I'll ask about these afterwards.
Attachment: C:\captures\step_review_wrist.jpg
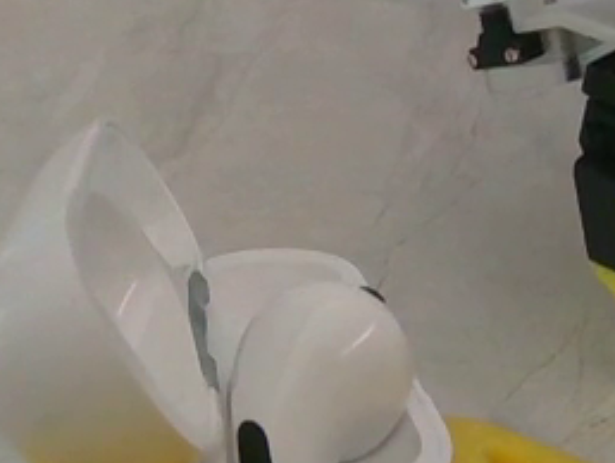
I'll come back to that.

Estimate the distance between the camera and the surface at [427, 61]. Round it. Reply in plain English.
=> Roughly 20 inches from the viewpoint.
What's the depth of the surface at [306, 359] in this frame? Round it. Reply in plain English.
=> Looks like 3 inches.
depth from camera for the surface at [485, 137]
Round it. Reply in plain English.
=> That's 18 inches.
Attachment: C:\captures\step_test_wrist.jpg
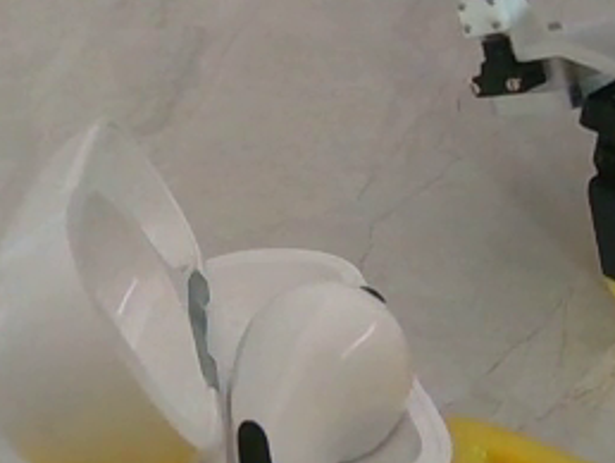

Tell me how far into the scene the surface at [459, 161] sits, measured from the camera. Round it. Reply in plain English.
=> It's 17 inches away.
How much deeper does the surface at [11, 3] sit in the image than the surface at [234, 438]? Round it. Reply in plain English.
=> It's 18 inches farther away.
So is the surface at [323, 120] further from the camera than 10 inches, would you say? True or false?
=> true
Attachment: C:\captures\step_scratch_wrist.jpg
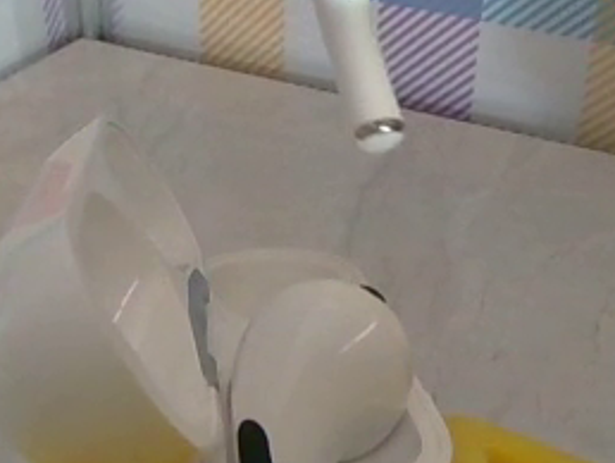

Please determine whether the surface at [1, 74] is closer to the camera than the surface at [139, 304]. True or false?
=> false
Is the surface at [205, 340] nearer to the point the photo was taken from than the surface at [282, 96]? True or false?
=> true
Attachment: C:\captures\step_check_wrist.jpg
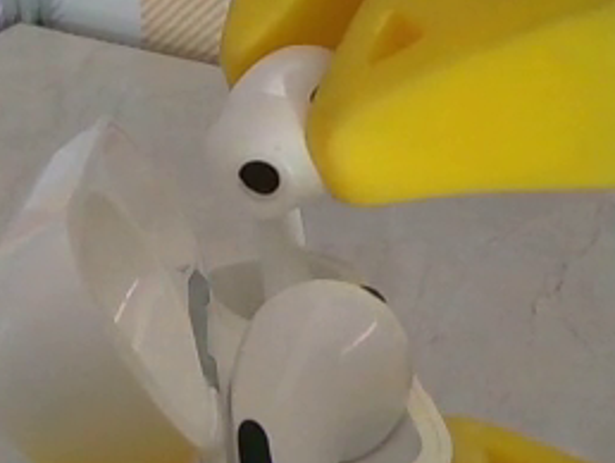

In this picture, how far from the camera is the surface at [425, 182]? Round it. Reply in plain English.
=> Maybe 4 inches.
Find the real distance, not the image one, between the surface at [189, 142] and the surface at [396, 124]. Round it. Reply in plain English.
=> My estimate is 24 inches.
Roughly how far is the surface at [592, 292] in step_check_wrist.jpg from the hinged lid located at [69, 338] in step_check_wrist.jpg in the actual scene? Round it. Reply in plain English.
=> I get 21 inches.
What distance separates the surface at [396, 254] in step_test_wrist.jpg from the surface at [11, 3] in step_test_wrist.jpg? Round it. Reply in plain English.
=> My estimate is 11 inches.
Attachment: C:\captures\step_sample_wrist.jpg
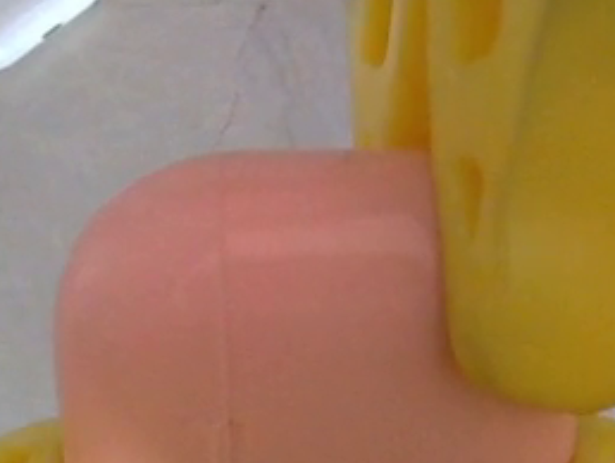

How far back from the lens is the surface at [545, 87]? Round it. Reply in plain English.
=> The depth is 2 inches.
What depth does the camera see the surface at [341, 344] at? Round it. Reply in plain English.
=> About 3 inches.
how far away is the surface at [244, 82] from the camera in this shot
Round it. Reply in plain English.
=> I'd say 13 inches.
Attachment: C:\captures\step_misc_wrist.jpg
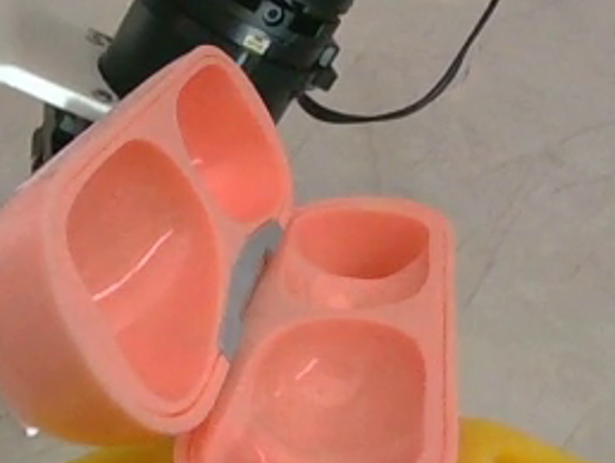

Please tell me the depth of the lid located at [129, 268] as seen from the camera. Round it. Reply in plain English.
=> It's 3 inches away.
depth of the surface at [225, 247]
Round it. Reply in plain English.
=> 3 inches or so.
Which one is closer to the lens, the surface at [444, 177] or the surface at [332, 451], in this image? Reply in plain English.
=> Should be the surface at [332, 451].
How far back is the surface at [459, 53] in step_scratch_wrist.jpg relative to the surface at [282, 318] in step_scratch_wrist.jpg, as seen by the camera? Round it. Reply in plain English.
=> The gap is 27 inches.
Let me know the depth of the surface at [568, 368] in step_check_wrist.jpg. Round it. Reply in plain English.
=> Looks like 20 inches.
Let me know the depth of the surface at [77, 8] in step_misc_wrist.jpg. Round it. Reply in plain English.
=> Maybe 18 inches.
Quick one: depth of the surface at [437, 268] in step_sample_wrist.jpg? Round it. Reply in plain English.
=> Maybe 3 inches.
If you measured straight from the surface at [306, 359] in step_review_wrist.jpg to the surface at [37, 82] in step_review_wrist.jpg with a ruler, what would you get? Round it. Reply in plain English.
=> They're about 18 inches apart.
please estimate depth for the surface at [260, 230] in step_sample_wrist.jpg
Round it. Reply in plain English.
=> That's 3 inches.
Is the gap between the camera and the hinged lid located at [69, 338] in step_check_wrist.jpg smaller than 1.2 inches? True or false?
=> false
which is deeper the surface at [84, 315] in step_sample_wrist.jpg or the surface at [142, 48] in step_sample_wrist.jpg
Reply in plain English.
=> My answer is the surface at [142, 48] in step_sample_wrist.jpg.
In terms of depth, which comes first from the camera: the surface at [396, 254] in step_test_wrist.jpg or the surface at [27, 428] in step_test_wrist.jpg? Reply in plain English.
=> It's the surface at [27, 428] in step_test_wrist.jpg.
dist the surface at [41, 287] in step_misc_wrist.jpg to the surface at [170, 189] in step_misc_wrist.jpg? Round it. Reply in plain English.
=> I'd say 1 inch.
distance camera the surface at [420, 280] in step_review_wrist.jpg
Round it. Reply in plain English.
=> It's about 16 inches away.
